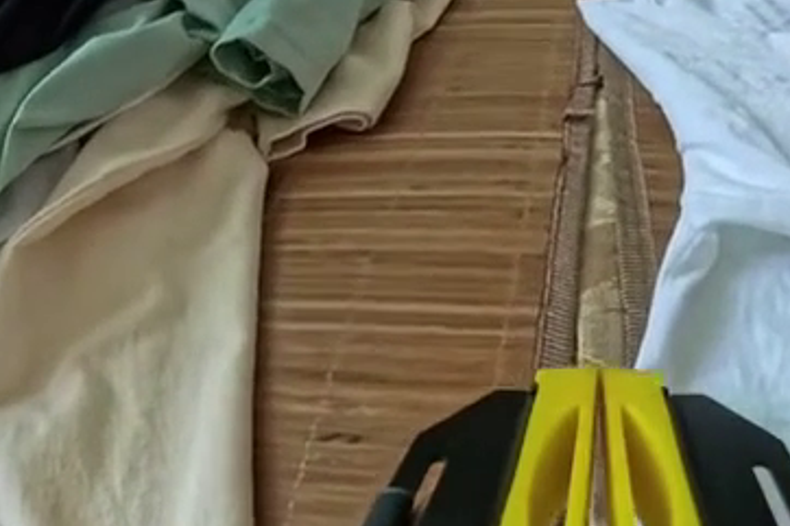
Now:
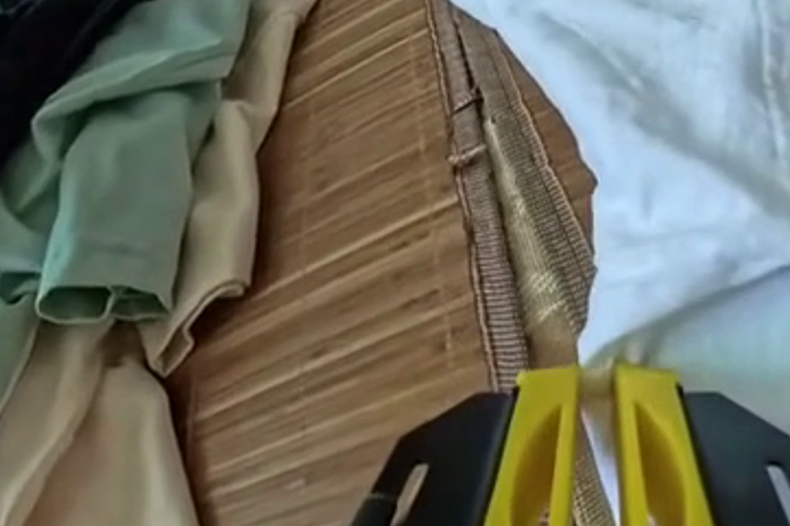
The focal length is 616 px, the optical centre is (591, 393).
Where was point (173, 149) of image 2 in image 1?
[350, 7]
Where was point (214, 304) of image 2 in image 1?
[335, 127]
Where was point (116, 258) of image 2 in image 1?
[291, 50]
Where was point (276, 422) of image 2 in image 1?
[361, 217]
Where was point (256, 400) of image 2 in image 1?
[347, 200]
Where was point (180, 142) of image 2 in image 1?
[356, 5]
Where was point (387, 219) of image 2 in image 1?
[502, 127]
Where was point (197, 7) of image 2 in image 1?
out of view
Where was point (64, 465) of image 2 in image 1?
[160, 173]
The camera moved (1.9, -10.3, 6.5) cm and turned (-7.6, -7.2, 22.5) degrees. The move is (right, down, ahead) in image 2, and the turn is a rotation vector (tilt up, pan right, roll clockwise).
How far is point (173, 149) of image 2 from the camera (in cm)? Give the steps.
Same point in image 1: (350, 7)
Lens distortion: too large to triangulate
Estimated depth: about 30.4 cm
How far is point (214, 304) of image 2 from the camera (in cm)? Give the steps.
Same point in image 1: (335, 127)
Lens distortion: too large to triangulate
Estimated depth: about 30.1 cm
